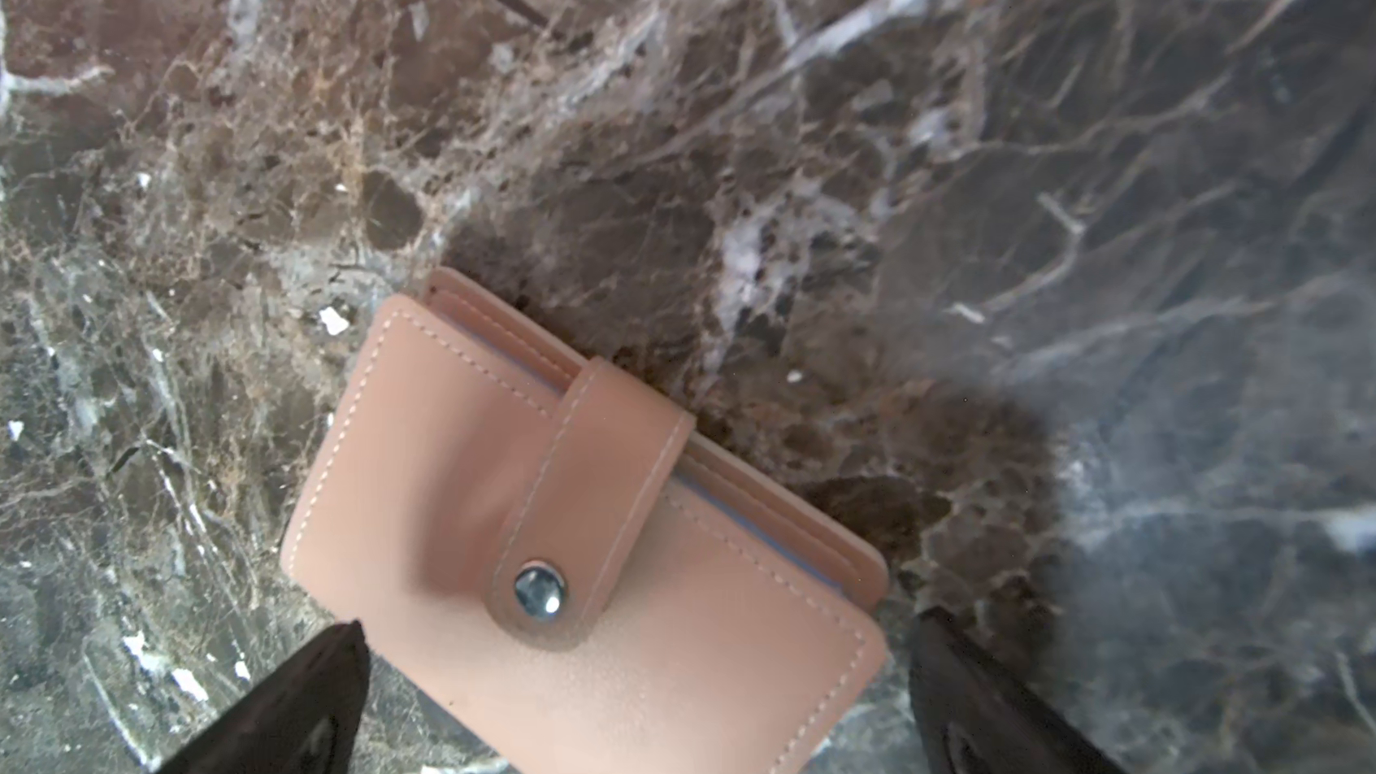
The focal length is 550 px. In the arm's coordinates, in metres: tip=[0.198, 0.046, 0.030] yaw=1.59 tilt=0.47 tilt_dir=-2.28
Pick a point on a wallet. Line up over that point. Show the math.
Wallet: pixel (594, 582)
Spot straight below the gripper: (636, 638)
Error right in the image ≈ -0.006 m
Error up in the image ≈ 0.012 m
Image right, in the arm's axes = (cos(yaw), sin(yaw)) = (cos(1.59), sin(1.59)) = (-0.019, 1.000)
Image up, in the arm's axes = (-sin(yaw), cos(yaw)) = (-1.000, -0.019)
Move = error right * image right + error up * image up = -0.006 * (-0.019, 1.000) + 0.012 * (-1.000, -0.019) = (-0.012, -0.006) m
New position = tip + move = (0.198, 0.046) + (-0.012, -0.006) = (0.186, 0.040) m
Distance to move = sqrt((-0.012)^2 + (-0.006)^2) = 0.013 m
Lined up before moving (within 0.02 m)? 0.013 < 0.02, so yes
